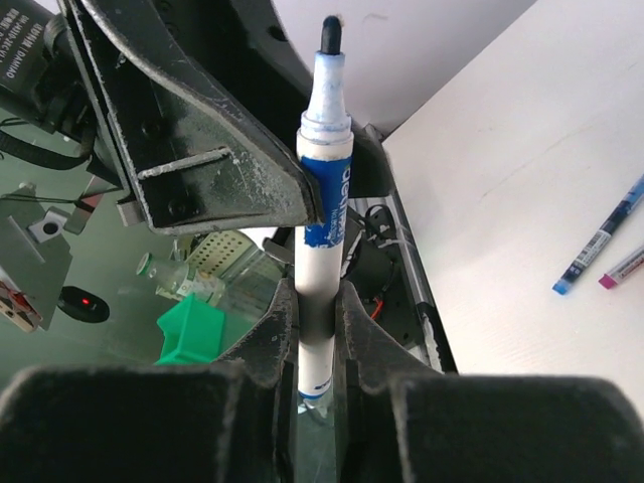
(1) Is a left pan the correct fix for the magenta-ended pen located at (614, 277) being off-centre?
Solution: no
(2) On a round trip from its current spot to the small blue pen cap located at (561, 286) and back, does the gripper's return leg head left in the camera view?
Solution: yes
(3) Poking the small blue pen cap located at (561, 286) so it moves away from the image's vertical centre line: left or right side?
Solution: left
